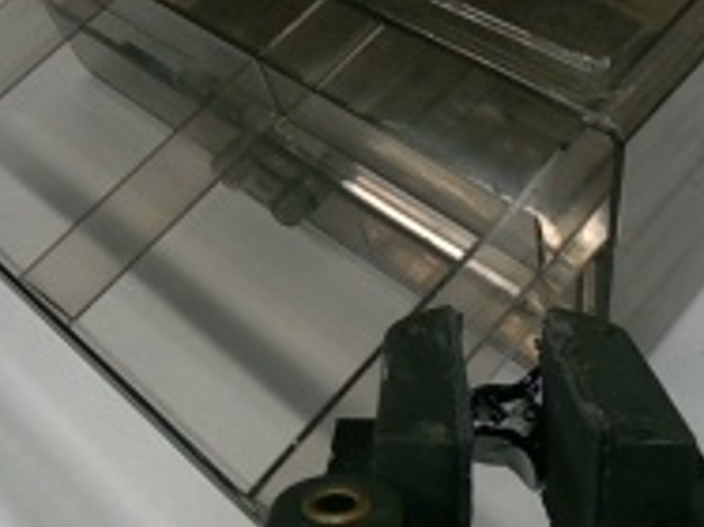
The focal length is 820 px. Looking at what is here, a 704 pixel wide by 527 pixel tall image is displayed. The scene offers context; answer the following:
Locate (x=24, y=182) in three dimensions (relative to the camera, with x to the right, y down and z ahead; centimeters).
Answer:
(-11.6, -2.8, 30.7)

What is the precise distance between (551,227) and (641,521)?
2.92 inches

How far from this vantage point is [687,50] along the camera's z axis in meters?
0.130

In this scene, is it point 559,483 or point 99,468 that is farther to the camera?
point 99,468

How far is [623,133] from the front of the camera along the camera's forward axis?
4.85 inches

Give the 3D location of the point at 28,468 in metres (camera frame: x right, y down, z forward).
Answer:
(-0.092, 0.059, 0.240)

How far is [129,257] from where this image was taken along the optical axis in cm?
27.5

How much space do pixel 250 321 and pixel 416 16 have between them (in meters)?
0.126

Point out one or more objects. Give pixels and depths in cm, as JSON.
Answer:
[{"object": "open drawer", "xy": [201, 231], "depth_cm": 27.5}]

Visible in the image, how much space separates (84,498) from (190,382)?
1.68 inches

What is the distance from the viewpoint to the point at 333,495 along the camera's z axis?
7.0 centimetres

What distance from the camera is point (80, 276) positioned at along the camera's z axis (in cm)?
27.6

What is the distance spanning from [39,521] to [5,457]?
0.081ft

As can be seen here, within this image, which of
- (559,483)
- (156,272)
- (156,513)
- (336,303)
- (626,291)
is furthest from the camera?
(156,272)

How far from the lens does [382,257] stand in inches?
9.78

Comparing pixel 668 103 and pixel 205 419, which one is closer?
pixel 668 103

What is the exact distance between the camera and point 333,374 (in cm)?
23.4

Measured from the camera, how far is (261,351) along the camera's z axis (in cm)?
24.4
